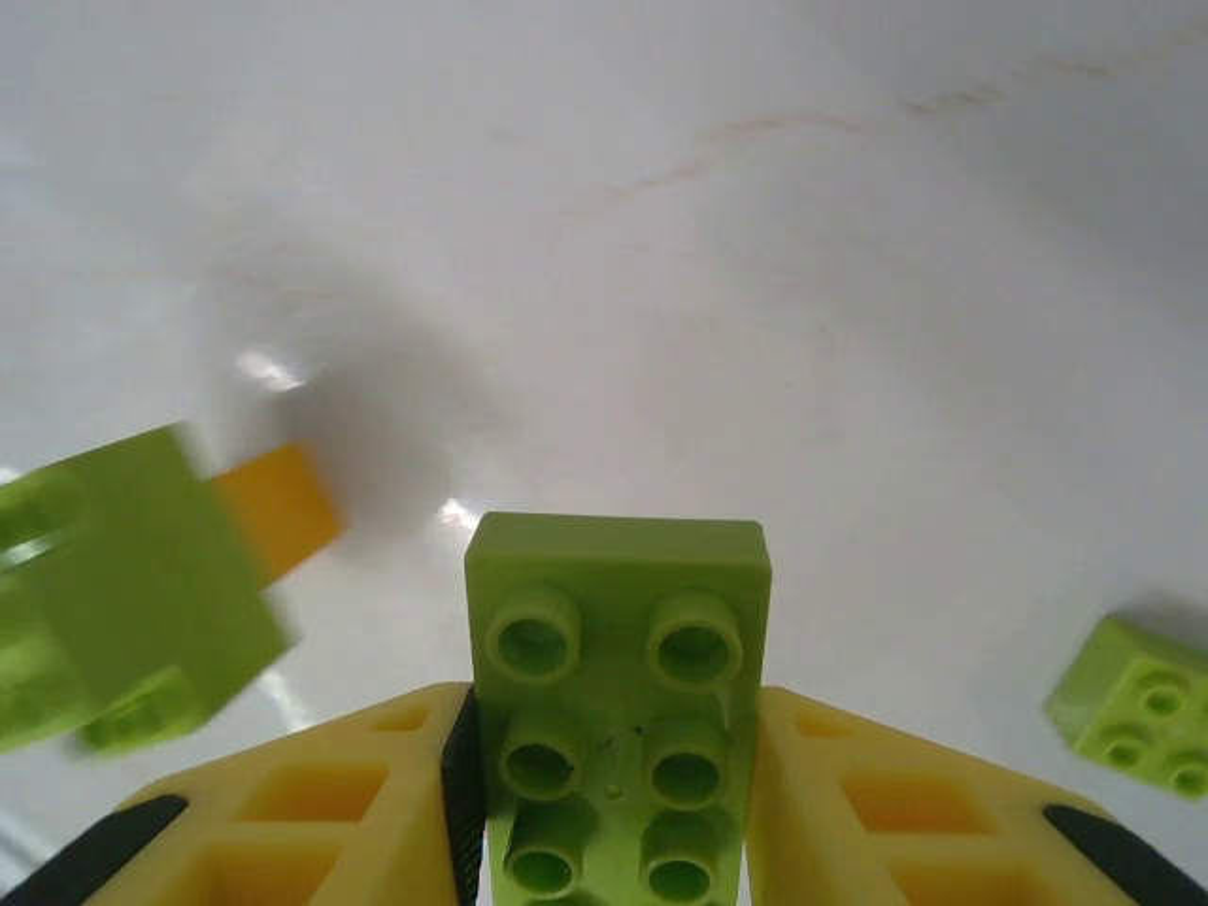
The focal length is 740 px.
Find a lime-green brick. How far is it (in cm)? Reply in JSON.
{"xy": [618, 689], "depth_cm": 8.2}
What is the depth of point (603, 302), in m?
0.192
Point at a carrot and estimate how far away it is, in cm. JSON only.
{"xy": [280, 512], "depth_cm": 20.6}
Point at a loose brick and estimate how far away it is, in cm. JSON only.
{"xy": [1137, 706], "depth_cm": 17.7}
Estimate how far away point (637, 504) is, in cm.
20.6
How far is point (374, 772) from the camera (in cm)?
7.0
